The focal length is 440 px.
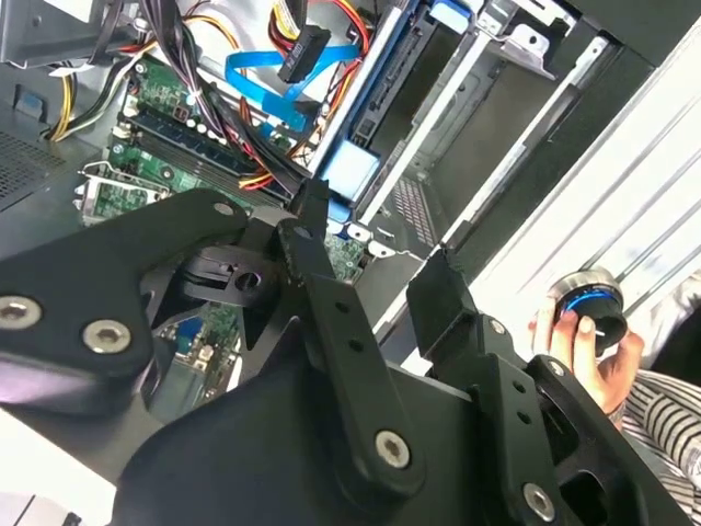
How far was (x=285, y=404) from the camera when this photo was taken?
0.228 feet

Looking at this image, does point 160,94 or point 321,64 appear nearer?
point 321,64

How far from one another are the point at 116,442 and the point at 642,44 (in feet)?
0.713

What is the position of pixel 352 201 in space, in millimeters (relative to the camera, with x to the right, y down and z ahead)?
(2, -32, 229)

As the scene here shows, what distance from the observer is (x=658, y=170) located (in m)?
0.377

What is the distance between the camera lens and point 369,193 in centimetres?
23.3

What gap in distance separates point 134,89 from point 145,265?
0.317 m

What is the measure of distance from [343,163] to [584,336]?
30.6cm

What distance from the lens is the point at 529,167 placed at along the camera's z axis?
199mm

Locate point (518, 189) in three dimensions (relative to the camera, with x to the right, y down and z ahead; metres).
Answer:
(0.080, -0.034, 0.205)

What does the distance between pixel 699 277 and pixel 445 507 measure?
0.787 metres

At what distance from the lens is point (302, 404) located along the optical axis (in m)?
0.071

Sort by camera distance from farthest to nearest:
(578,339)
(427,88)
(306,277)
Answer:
(578,339) → (427,88) → (306,277)

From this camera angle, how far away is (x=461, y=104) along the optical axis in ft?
1.142

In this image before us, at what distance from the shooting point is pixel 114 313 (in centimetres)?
6.6

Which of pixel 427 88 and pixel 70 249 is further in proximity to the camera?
pixel 427 88

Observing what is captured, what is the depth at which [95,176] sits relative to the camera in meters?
0.350

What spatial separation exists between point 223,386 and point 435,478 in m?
0.405

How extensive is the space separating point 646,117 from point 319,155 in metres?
0.299

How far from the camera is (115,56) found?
1.074ft

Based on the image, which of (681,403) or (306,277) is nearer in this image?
(306,277)

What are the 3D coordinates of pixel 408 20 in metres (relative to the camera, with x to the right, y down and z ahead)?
(0.027, -0.108, 0.194)

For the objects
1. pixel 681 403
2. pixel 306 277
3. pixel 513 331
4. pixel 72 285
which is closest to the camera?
pixel 72 285
